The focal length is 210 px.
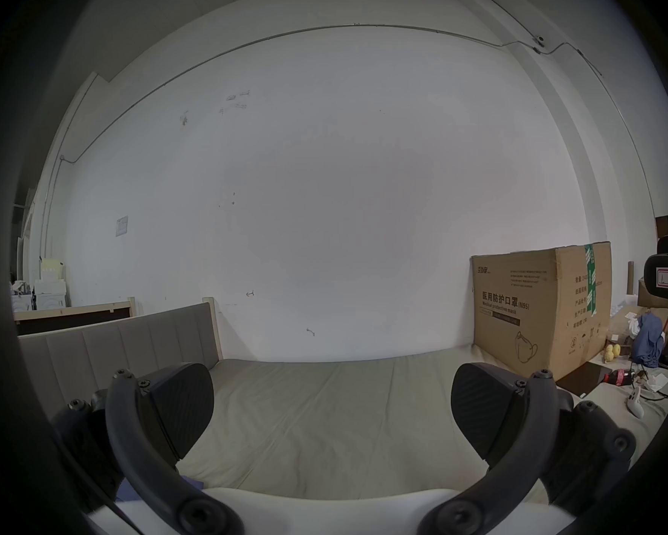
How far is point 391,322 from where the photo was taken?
108.7 cm

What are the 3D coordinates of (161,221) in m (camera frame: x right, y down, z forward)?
(-1.258, -0.326, 1.211)

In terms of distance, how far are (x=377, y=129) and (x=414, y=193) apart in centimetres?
45.6

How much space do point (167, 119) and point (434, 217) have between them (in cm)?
231.1

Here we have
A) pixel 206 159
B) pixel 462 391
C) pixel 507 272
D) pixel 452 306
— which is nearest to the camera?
pixel 462 391

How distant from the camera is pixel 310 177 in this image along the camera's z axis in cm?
112.7

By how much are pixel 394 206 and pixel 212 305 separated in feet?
3.928

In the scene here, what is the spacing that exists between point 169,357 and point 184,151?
4.666ft

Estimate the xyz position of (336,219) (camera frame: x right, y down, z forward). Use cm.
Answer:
(1.3, -25.5, 111.4)

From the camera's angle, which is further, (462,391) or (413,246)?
(413,246)

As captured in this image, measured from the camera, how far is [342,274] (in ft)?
3.646

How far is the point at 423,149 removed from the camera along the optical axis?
1.063 meters

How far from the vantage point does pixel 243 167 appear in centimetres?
116.4

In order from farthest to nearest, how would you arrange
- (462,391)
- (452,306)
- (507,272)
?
(452,306)
(507,272)
(462,391)

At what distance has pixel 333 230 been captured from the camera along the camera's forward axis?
1116 mm

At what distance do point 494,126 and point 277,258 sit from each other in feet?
5.605

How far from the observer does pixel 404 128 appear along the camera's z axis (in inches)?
42.20

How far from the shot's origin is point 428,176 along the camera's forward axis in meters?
1.065

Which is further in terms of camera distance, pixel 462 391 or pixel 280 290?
pixel 280 290

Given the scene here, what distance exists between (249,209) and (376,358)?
1.103m

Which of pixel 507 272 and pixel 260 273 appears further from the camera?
pixel 260 273

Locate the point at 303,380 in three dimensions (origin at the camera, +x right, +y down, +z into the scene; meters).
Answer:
(-0.134, 0.514, 0.881)

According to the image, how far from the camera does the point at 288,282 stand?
1138mm
